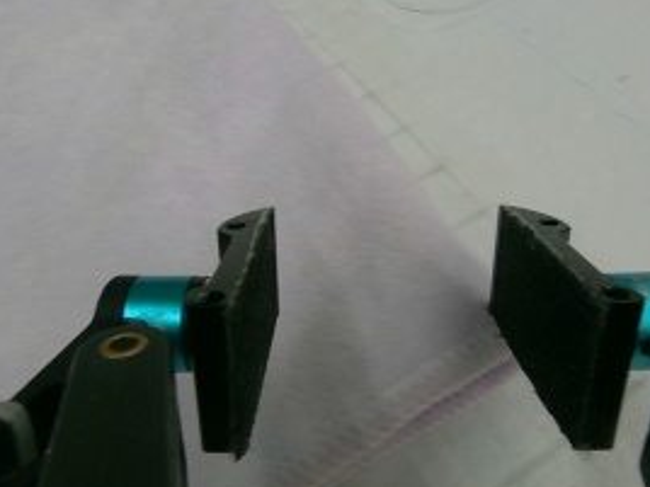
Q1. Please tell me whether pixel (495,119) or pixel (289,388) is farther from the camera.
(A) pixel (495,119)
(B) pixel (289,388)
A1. (A) pixel (495,119)

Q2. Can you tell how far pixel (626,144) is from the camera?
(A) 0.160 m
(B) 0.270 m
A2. (A) 0.160 m

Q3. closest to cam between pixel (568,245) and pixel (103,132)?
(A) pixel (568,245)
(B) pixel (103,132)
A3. (A) pixel (568,245)

